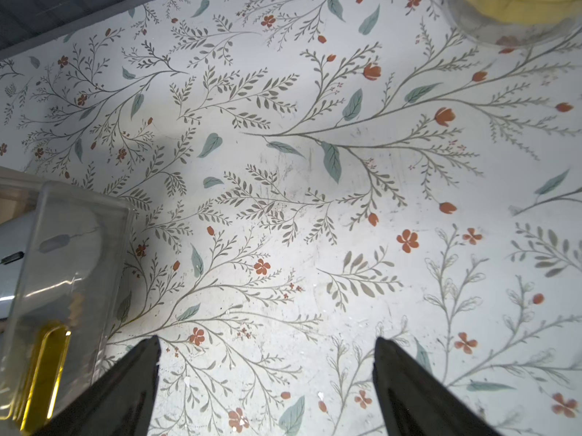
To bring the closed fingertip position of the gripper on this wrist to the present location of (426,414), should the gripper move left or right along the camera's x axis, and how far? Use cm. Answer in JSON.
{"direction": "right", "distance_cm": 4.7}

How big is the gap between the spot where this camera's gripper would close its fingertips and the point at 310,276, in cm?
13.0

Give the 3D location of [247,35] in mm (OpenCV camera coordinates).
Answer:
(-50, -192, 269)

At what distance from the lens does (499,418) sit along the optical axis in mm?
190

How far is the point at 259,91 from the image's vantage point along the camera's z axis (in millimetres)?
257

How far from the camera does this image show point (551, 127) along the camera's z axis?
8.25 inches

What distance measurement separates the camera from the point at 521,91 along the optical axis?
21.6 centimetres

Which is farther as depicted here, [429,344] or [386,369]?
[429,344]

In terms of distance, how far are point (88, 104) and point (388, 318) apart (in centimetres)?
41.6

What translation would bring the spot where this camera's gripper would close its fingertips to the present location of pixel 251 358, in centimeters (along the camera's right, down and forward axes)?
(-2.8, 7.0, 12.6)

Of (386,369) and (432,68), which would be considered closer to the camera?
(386,369)

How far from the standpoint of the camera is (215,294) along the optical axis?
0.773 ft

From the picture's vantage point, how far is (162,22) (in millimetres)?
293

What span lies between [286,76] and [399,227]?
0.584 ft

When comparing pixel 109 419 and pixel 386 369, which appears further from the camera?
pixel 386 369

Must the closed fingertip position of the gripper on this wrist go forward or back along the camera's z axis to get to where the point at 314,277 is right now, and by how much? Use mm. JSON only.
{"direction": "forward", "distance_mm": 127}

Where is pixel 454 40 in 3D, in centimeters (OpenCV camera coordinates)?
(14.5, -14.8, 23.0)

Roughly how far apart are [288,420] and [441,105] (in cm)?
28.5

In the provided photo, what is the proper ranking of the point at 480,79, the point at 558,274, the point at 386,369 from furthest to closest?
the point at 480,79 → the point at 558,274 → the point at 386,369

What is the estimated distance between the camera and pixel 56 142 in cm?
29.7

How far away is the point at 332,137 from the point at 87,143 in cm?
30.2

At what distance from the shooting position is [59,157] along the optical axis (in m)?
0.292

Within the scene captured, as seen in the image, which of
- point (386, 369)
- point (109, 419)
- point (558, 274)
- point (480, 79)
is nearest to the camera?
point (109, 419)

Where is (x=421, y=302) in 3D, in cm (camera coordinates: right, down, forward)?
(10.3, 6.3, 20.7)

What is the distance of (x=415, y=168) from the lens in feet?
0.726

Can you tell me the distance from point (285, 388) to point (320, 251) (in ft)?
0.375

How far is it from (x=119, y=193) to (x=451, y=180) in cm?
33.8
